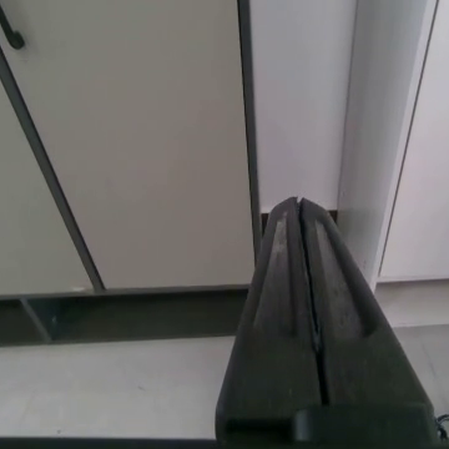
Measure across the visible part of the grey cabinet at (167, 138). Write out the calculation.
Physical span: about 18.9 cm
Endpoints: (44, 147), (244, 134)
Apparent span = sqrt((244 - 44)^2 + (147 - 134)^2) = 200 px
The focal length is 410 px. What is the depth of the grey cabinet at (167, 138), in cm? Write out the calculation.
Distance = focal length * physical span / apparent span = 410 * 18.9 / 200 = 38.7 cm
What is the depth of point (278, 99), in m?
0.574
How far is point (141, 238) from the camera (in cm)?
45.5
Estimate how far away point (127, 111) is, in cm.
36.4
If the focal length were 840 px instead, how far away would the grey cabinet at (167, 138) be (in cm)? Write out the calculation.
Distance = focal length * physical span / apparent span = 840 * 18.9 / 200 = 79.4 cm
